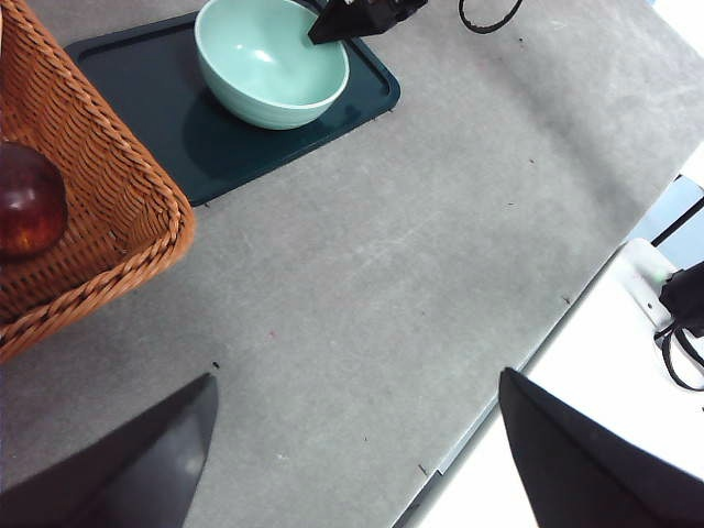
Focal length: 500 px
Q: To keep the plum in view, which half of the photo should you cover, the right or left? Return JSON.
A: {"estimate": "right"}
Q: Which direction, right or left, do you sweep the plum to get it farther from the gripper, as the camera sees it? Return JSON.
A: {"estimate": "left"}
